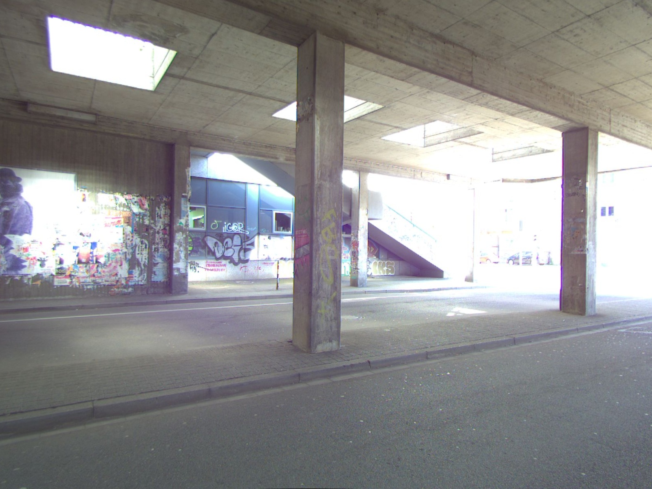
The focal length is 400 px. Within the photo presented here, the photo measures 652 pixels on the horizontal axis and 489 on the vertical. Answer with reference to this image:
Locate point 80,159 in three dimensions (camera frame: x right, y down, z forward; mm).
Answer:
(-6796, -2264, 10865)

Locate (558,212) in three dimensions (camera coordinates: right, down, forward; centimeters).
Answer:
(550, -73, 973)

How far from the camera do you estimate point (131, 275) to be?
11.6m

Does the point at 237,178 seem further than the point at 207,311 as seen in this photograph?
Yes

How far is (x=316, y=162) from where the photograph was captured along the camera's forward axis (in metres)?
5.24

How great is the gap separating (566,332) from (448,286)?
9600 millimetres

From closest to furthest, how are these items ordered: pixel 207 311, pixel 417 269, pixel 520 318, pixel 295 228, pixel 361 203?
1. pixel 295 228
2. pixel 520 318
3. pixel 207 311
4. pixel 361 203
5. pixel 417 269

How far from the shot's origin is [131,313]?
8.73 metres

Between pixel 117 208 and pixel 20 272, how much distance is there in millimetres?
2872

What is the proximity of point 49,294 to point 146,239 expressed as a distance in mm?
2818

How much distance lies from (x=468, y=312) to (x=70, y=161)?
11.0 metres

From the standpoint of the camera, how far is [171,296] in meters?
11.1

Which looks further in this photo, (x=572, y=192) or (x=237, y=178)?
(x=237, y=178)

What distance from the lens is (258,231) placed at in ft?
57.6

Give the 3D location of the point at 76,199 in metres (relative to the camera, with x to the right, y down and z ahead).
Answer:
(-6.88, -1.20, 10.83)

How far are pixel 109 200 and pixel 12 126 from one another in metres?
2.79

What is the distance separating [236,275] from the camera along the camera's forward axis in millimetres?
17048

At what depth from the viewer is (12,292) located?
1003 cm

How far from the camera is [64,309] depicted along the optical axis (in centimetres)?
927

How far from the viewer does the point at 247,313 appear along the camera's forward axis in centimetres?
886

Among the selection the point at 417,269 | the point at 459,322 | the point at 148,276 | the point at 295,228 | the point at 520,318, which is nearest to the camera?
the point at 295,228

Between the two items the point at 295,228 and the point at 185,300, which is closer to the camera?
the point at 295,228

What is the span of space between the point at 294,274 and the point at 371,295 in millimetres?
7658
